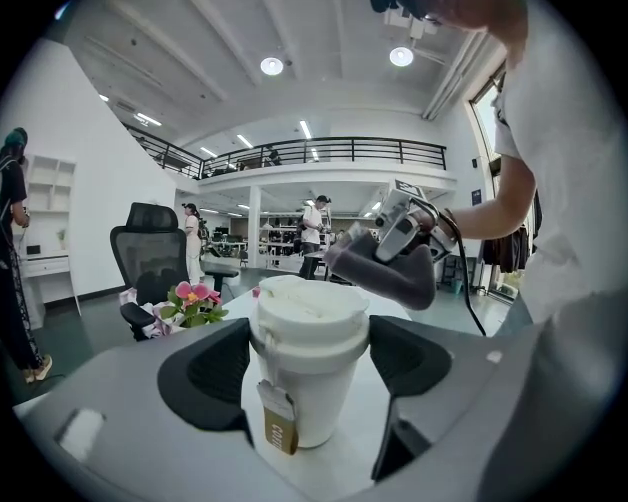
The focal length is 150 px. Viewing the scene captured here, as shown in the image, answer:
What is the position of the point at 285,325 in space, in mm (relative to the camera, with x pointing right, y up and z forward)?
(-13, -34, 64)

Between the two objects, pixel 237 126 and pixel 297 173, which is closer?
pixel 297 173

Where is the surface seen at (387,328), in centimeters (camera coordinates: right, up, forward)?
(3.7, -3.9, 6.7)

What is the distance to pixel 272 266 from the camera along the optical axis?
474.0cm

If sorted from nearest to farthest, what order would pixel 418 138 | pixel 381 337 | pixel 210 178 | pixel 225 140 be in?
pixel 381 337 → pixel 418 138 → pixel 210 178 → pixel 225 140

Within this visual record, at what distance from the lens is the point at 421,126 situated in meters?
3.19

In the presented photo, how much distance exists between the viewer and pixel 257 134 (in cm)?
545.1

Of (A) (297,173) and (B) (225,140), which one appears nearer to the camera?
(A) (297,173)

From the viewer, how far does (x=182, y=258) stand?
33.25 inches

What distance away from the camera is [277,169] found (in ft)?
12.02

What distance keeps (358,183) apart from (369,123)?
209.6 cm

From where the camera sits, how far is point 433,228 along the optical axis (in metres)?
0.21

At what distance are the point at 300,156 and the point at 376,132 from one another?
7.718ft

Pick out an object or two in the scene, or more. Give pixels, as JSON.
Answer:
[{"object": "small tag", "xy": [279, 430]}, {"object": "white lid", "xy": [310, 305]}]

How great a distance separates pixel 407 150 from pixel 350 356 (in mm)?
5074

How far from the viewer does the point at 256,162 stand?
13.681ft

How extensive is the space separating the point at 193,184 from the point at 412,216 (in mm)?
6038

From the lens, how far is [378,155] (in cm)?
351.3
